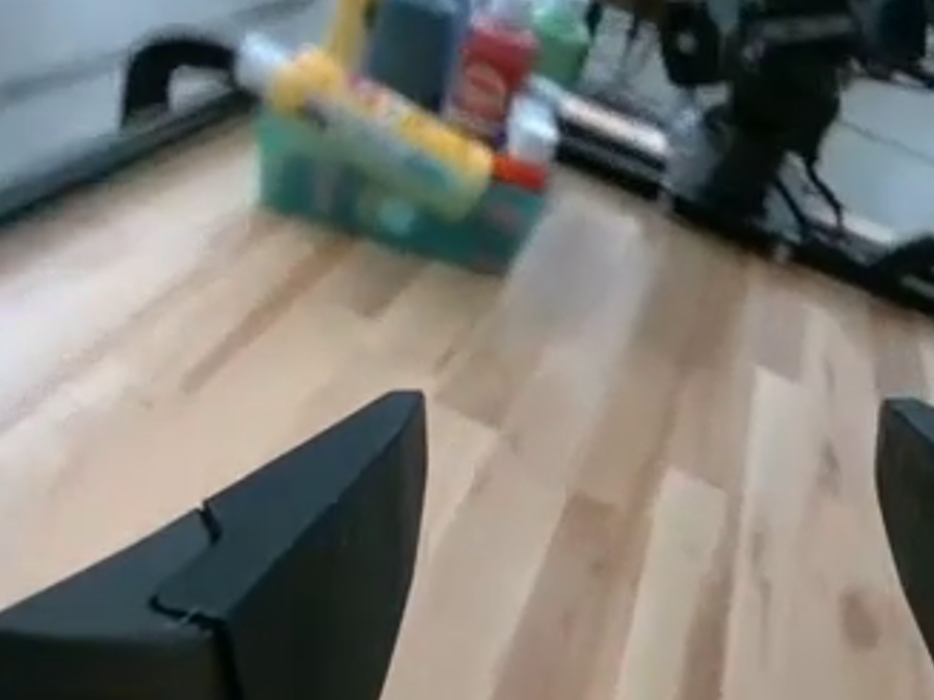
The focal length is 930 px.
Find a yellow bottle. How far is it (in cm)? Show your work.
Pixel: (389, 138)
Opposite edges: (241, 52), (482, 193)
Apparent size = √((482 − 241)² + (193 − 52)²) = 279 px
True size ≈ 16.6 cm
Distance = focal length × true size ÷ apparent size = 930 × 16.6 ÷ 279 = 55.3 cm
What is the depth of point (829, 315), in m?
0.731
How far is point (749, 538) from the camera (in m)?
0.473
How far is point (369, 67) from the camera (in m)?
0.622
